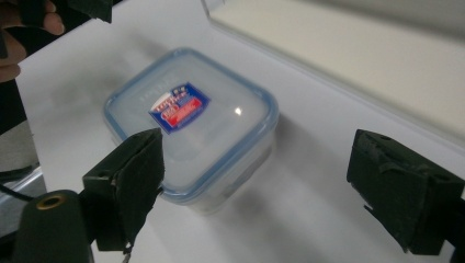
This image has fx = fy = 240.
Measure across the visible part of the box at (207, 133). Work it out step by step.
Actual size ≈ 12.2 cm
Edges: (154, 63), (244, 181)
Apparent size = √((244 − 154)² + (181 − 63)²) = 148 px
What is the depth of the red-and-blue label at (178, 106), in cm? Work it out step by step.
Actual size ≈ 3.5 cm
Edges: (159, 123), (198, 90)
Apparent size = √((198 − 159)² + (123 − 90)²) = 51 px
Depth = focal length × actual size ÷ apparent size = 240 × 3.5 ÷ 51 = 16.5 cm
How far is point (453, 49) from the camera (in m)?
0.180
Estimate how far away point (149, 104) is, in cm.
17.3
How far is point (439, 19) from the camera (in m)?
0.201
